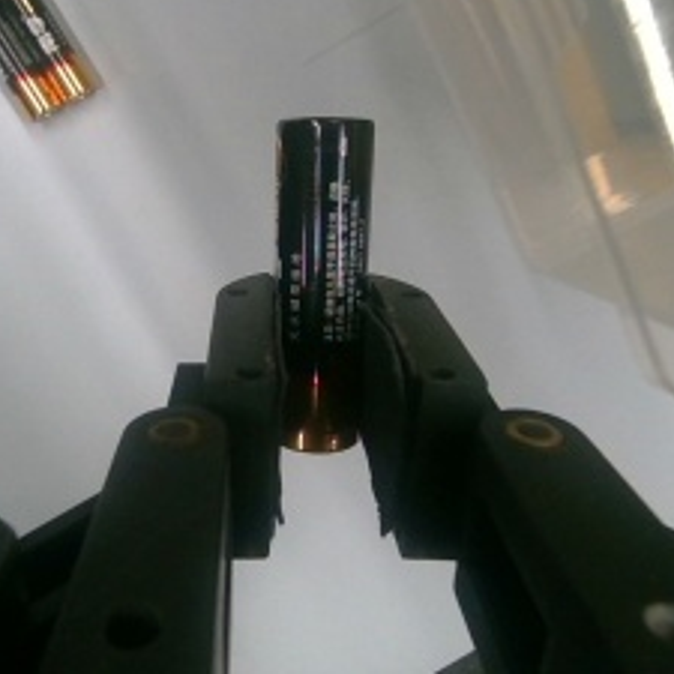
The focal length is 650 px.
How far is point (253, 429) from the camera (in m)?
0.078
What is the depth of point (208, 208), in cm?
26.6
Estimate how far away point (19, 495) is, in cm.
28.3
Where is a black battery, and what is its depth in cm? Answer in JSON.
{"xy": [322, 256], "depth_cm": 9.9}
